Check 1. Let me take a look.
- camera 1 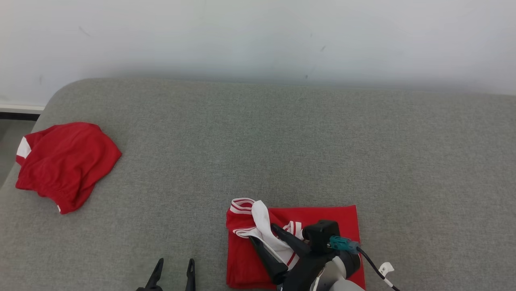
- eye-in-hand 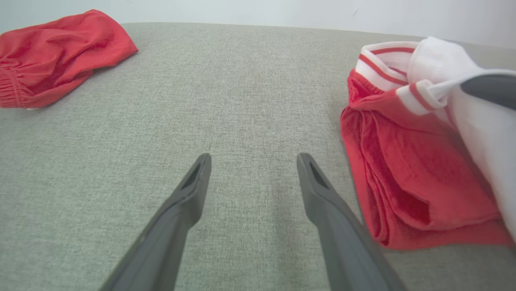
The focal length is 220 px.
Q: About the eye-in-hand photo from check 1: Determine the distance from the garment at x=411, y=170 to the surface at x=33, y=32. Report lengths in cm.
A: Around 36.8 cm.
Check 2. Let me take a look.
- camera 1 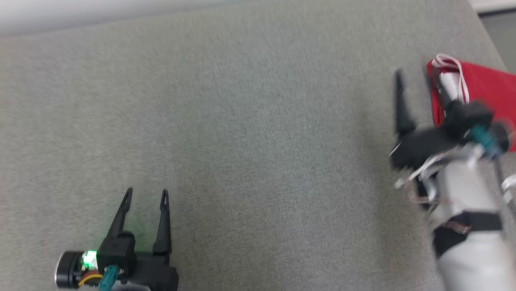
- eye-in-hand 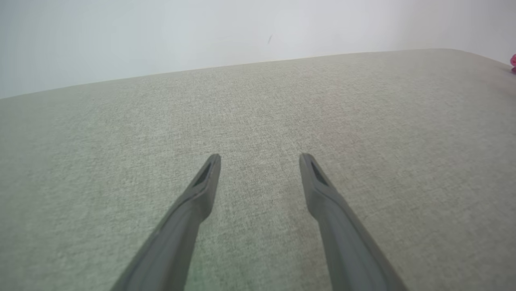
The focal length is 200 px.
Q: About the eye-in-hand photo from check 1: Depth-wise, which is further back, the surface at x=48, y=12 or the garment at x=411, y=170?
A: The surface at x=48, y=12.
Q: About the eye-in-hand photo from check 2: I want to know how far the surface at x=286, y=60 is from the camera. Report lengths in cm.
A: It's about 28.4 cm away.
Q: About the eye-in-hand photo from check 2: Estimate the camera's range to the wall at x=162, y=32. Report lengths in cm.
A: It's 39.3 cm away.
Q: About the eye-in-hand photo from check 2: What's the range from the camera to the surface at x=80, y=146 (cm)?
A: Approximately 14.7 cm.
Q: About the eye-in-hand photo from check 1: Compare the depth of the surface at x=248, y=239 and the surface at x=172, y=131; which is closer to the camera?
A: That would be the surface at x=248, y=239.
